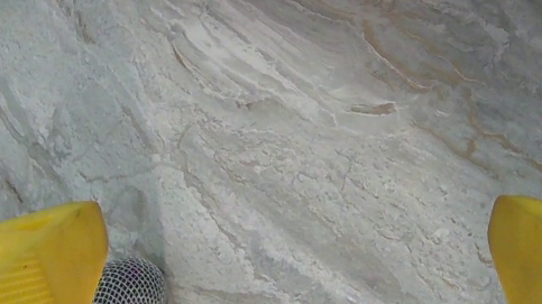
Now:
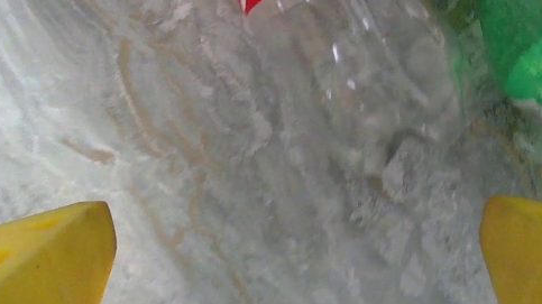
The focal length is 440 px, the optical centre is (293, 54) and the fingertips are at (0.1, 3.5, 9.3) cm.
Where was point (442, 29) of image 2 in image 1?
out of view
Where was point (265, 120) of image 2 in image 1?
[498, 28]
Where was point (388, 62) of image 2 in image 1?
out of view
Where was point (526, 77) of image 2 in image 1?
out of view
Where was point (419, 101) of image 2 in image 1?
out of view
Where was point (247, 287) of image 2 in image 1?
out of view
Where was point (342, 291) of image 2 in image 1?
out of view
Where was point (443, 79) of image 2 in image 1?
out of view
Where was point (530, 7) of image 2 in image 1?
out of view
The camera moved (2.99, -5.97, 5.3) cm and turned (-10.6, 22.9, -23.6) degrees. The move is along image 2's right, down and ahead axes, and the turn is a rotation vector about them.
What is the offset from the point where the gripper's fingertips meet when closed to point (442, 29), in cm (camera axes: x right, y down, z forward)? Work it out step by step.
Same point in image 1: out of view, so can't triangulate
Depth ≈ 13.8 cm
Right of the camera = (x - centre x) · depth / focal length = (442 - 293) · 13.8 / 440 = 4.7 cm
Down from the camera = (y - centre y) · depth / focal length = (29 - 54) · 13.8 / 440 = -0.8 cm
Offset = (right, down, depth) - fingertips = (4.7, -0.8, 13.8) - (0.1, 3.5, 9.3) = (4.6, -4.3, 4.5) cm
Would closing now pinch that exact spot? no
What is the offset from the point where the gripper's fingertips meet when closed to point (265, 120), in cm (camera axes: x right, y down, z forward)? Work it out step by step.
Same point in image 1: (498, 28)
Lens distortion: small
Without the rotation = (498, 28) rotated by (10.6, -22.9, 23.6) degrees = (324, -4)
Parallax in y = -4 - 120 = -124 px
Pixels from centre = -4 - 54 = -58 px
Depth = (focal length · move down - pixels from centre · move ahead) / parallax = (440 · (-5.97) - (-58) · 5.3) / (-124) = (-2626.8 - (-307.4)) / (-124) = -2319.4 / (-124) = 18.7 cm
Right of the camera = (x - centre x) · depth / focal length = (265 - 293) · 18.7 / 440 = -1.2 cm
Down from the camera = (y - centre y) · depth / focal length = (120 - 54) · 18.7 / 440 = 2.8 cm
Offset = (right, down, depth) - fingertips = (-1.2, 2.8, 18.7) - (0.1, 3.5, 9.3) = (-1.3, -0.7, 9.4) cm
Would closing now pinch that exact spot? no
